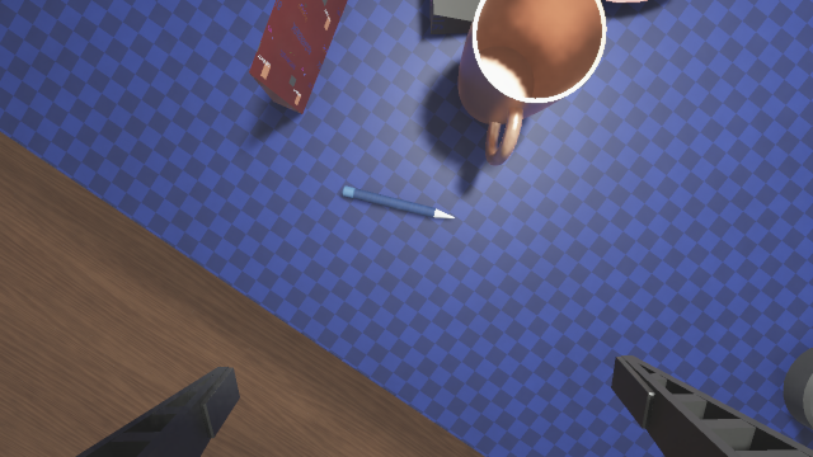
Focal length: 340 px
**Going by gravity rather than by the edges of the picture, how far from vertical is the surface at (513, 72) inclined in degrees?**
90°

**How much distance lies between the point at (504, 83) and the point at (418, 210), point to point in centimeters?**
13.6 cm

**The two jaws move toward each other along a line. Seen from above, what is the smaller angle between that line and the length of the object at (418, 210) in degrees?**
16°

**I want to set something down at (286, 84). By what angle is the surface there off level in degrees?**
90°

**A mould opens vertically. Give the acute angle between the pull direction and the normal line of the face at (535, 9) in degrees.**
88°

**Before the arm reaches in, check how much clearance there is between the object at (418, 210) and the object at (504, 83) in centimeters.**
6.1 cm

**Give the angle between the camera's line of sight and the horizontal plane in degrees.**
84°

